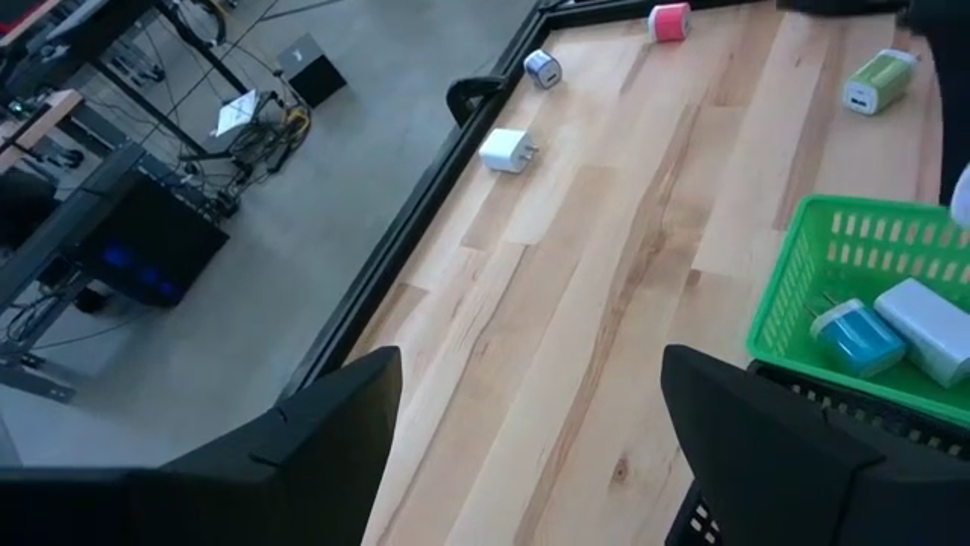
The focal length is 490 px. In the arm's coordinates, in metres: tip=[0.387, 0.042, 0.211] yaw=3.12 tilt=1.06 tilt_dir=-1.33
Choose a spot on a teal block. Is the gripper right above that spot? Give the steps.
Teal block: pixel (857, 337)
Spot straight below the gripper: (666, 518)
Gap right in the image ~ 0.115 m
Gap up in the image ~ 0.084 m
Image right, in the arm's axes = (cos(yaw), sin(yaw)) = (cos(3.12), sin(3.12)) = (-1.000, 0.022)
Image up, in the arm's axes = (-sin(yaw), cos(yaw)) = (-0.022, -1.000)
Move = gap right * image right + gap up * image up = 0.115 * (-1.000, 0.022) + 0.084 * (-0.022, -1.000) = (-0.117, -0.081) m
New position = tip + move = (0.387, 0.042) + (-0.117, -0.081) = (0.270, -0.039) m
Length of the move = sqrt((-0.117)**2 + (-0.081)**2) = 0.142 m
Lined up (within 0.02 m)? 0.142 >= 0.02, so no
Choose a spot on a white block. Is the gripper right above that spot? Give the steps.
White block: pixel (928, 325)
Spot straight below the gripper: (666, 518)
Gap right in the image ~ 0.144 m
Gap up in the image ~ 0.080 m
Image right, in the arm's axes = (cos(yaw), sin(yaw)) = (cos(3.12), sin(3.12)) = (-1.000, 0.022)
Image up, in the arm's axes = (-sin(yaw), cos(yaw)) = (-0.022, -1.000)
Move = gap right * image right + gap up * image up = 0.144 * (-1.000, 0.022) + 0.080 * (-0.022, -1.000) = (-0.146, -0.077) m
New position = tip + move = (0.387, 0.042) + (-0.146, -0.077) = (0.241, -0.035) m
Length of the move = sqrt((-0.146)**2 + (-0.077)**2) = 0.165 m
Lined up (within 0.02 m)? 0.165 >= 0.02, so no
